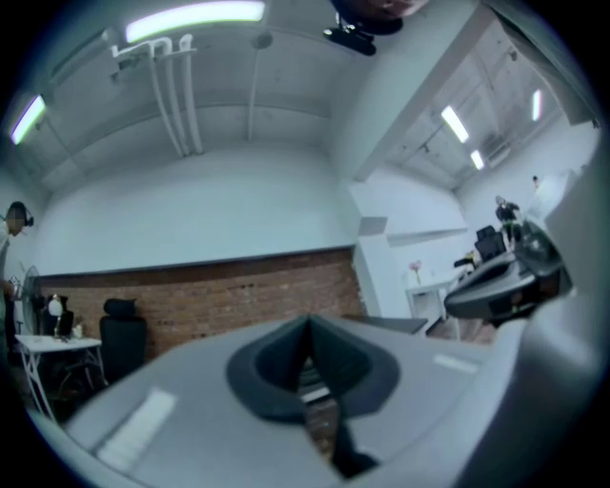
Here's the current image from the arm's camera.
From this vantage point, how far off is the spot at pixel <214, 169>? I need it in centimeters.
131.5 centimeters
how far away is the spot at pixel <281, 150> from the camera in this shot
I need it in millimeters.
1722 millimeters
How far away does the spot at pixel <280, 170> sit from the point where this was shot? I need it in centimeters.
156.1 centimeters
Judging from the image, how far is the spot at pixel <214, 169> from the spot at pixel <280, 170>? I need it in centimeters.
75.0 centimeters
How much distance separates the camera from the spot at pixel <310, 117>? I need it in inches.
61.9 inches
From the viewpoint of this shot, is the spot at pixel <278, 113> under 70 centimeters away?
nope
